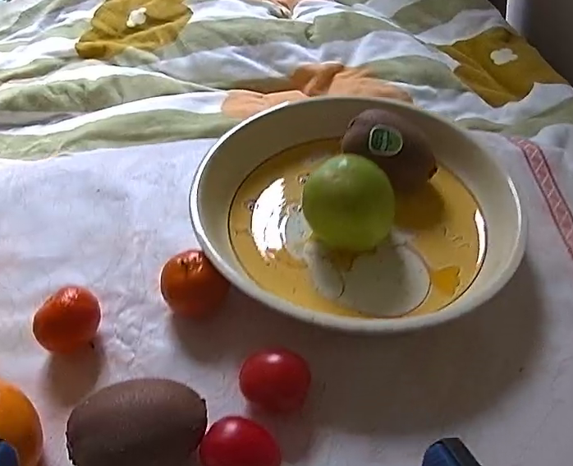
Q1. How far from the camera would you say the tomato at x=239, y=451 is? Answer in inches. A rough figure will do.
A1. 8 inches.

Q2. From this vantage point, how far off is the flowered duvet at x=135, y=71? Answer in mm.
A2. 812 millimeters.

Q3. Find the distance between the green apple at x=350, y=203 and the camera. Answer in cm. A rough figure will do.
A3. 26 centimeters.

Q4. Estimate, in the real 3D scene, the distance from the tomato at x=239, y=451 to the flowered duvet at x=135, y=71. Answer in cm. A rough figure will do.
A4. 76 centimeters.

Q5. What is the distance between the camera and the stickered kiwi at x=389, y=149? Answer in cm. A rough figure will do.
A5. 30 centimeters.

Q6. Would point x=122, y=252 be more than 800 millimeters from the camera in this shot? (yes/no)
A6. No.

